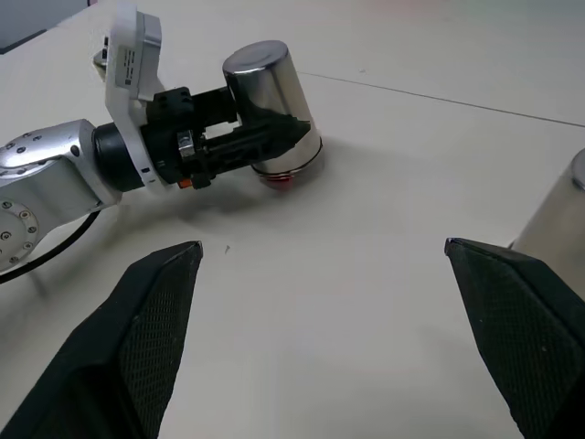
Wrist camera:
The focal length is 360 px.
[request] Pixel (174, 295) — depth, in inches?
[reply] Roughly 3.2 in
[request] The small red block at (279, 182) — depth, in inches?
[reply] Roughly 11.3 in
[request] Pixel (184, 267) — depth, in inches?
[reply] Roughly 3.5 in
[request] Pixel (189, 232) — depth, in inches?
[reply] Roughly 11.0 in
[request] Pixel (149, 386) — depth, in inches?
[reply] Roughly 2.6 in
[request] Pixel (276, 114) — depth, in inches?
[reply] Roughly 9.9 in
